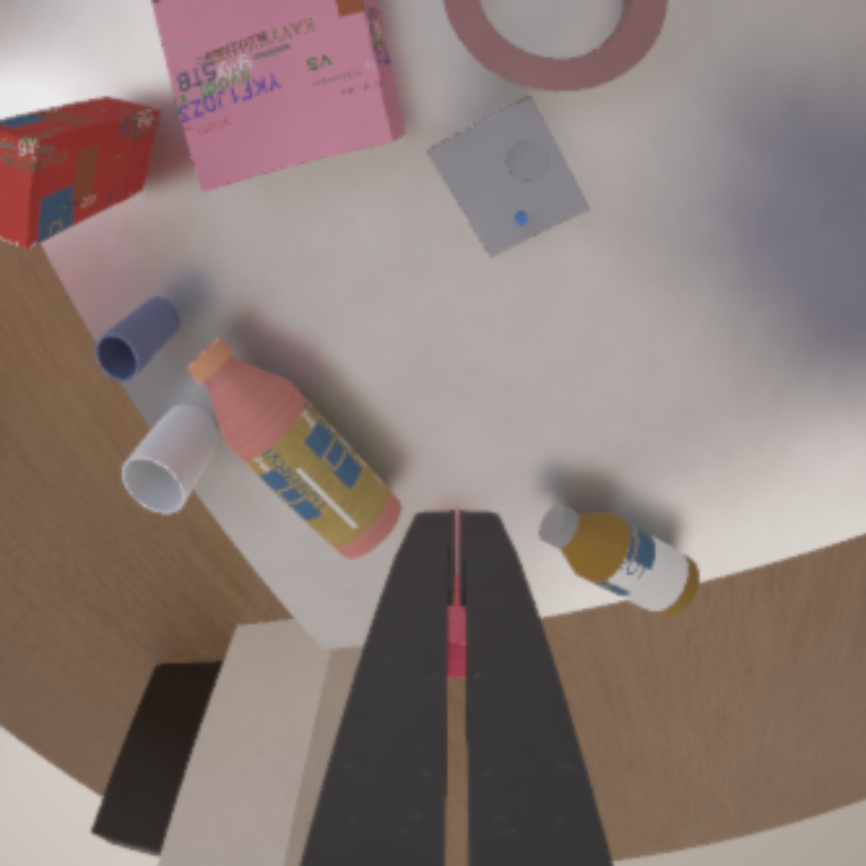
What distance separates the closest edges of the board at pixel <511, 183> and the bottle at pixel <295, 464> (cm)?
Around 14.9 centimeters.

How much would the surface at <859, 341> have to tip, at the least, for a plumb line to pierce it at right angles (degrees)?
Around 0 deg.

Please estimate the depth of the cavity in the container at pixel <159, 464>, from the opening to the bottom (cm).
Around 6.5 centimeters.

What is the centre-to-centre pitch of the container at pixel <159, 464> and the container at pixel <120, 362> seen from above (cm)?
Around 9.4 centimeters.

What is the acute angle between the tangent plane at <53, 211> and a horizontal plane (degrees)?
Around 90 deg.

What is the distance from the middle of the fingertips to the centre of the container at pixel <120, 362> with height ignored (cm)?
Around 23.2 centimeters.

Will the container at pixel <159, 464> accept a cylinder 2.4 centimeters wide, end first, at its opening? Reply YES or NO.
YES.

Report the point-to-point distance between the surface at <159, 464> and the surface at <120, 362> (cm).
Around 7.2 centimeters.

